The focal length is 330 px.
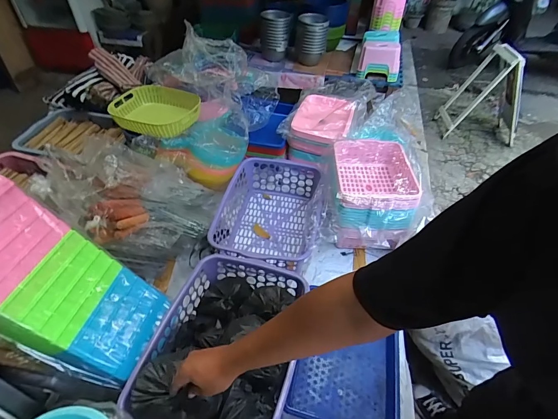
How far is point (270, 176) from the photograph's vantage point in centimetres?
127.3

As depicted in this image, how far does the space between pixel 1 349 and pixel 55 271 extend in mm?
241

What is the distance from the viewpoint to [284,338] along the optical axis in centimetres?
46.1

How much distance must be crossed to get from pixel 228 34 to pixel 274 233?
1441mm

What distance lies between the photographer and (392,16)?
81.55 inches

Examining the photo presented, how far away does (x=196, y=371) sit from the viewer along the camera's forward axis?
0.53 metres

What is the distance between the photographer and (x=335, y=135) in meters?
1.21

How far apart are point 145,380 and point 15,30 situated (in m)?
2.60

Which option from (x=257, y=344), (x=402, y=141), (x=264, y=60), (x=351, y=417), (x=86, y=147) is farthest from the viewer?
(x=264, y=60)

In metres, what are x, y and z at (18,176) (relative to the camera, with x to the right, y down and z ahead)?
(-0.908, -0.115, 1.155)

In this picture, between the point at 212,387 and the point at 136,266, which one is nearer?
the point at 212,387

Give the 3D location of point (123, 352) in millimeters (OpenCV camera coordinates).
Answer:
(-339, 311, 723)

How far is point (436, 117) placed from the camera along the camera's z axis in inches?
94.69

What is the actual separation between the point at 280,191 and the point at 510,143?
1.77 metres

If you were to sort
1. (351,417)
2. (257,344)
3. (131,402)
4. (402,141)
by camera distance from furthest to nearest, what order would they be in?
(402,141) → (351,417) → (131,402) → (257,344)

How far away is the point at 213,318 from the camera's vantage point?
33.22 inches

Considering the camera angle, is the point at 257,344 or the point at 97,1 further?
the point at 97,1

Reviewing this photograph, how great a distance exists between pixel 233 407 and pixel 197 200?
65.6cm

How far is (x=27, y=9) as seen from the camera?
2.10 meters

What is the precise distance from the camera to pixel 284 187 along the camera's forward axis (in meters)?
1.27

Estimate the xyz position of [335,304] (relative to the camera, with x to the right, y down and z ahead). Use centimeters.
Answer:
(7.1, 11.9, 41.9)

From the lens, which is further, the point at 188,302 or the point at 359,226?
the point at 359,226

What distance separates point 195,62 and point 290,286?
83.8cm
